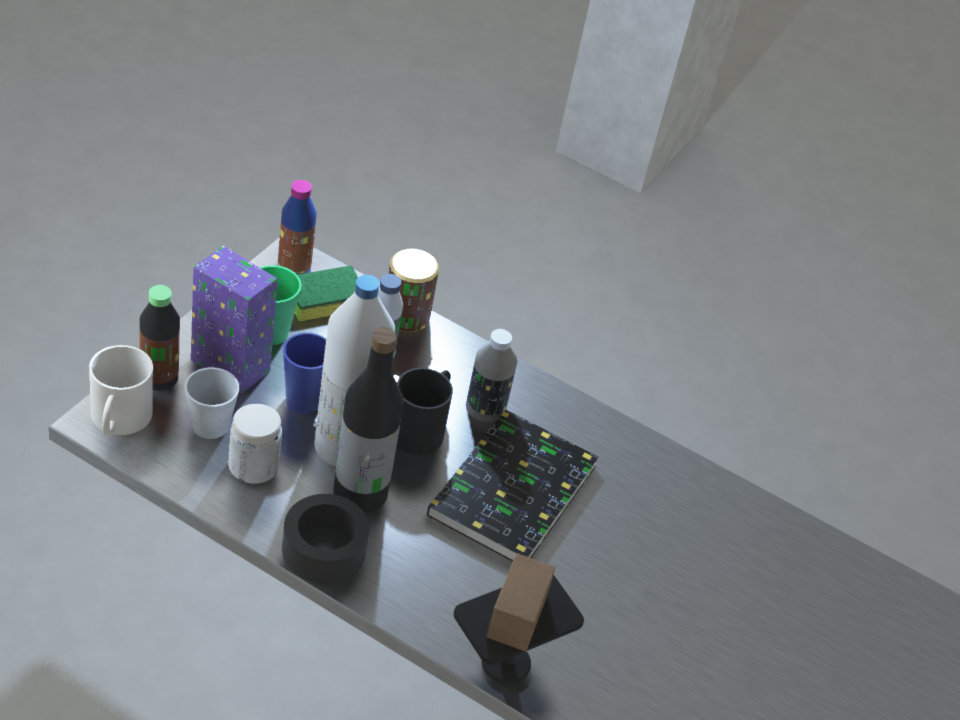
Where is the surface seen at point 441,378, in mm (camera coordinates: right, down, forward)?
(-54, 26, 2229)

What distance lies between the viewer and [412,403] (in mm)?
2275

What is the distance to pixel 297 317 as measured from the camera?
239.5 cm

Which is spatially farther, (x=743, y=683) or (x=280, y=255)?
(x=280, y=255)

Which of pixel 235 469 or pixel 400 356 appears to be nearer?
pixel 235 469

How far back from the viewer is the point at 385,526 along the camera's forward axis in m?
2.140

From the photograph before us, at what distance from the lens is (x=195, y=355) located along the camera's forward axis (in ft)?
7.511

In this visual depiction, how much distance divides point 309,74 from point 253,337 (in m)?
2.325

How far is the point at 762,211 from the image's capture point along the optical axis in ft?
14.016

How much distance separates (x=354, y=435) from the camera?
2.050 metres

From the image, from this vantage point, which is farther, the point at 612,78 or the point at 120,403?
the point at 612,78

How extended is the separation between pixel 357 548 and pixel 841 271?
2416mm

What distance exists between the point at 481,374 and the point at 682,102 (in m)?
2.118

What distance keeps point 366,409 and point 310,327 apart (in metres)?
0.405

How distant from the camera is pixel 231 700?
9.704 ft

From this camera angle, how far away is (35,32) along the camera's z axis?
434.8cm

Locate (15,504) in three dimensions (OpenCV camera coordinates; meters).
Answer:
(-0.941, 0.293, 3.203)
